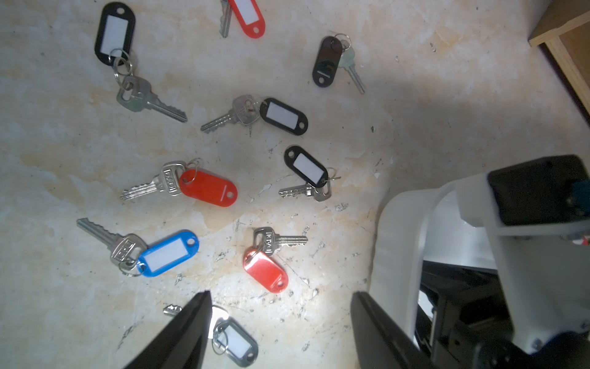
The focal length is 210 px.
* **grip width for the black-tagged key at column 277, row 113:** 0.9 inches.
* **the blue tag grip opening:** 0.9 inches.
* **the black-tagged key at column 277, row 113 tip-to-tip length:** 1.9 inches.
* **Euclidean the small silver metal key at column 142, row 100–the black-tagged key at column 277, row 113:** 4.4 inches.
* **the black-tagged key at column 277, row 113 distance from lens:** 7.6 inches.
